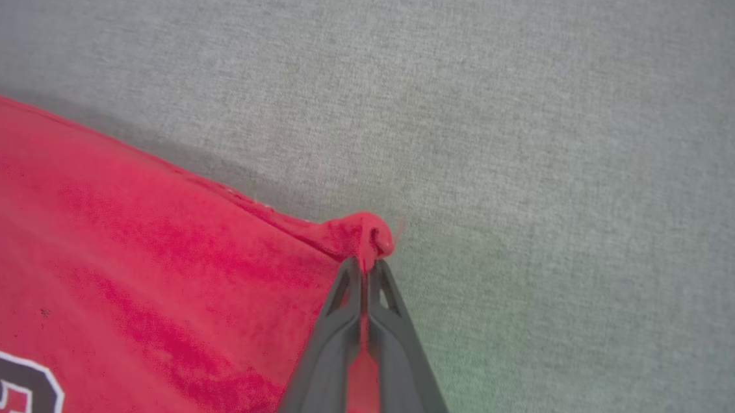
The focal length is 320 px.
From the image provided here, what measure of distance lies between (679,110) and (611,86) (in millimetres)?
37

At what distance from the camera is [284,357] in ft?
0.416

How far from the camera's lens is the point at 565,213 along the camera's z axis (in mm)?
145

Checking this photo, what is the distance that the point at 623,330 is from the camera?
0.446 feet

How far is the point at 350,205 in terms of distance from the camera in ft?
0.482

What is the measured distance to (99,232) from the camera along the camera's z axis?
13.8cm

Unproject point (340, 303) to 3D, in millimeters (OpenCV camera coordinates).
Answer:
(-7, 25, 82)

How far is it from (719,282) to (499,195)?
4.16 inches

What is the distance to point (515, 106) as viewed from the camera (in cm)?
15.8

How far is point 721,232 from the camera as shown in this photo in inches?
5.68

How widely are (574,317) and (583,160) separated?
0.235 ft

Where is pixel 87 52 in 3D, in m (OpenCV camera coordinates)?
(-0.157, -0.087, 0.172)

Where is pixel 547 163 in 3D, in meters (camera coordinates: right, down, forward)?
(0.084, -0.020, 0.151)

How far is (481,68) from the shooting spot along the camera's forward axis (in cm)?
16.3

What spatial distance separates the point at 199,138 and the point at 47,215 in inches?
3.04

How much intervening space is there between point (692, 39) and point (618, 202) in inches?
4.51

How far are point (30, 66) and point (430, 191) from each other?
9.39 inches

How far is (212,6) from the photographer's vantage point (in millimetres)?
175
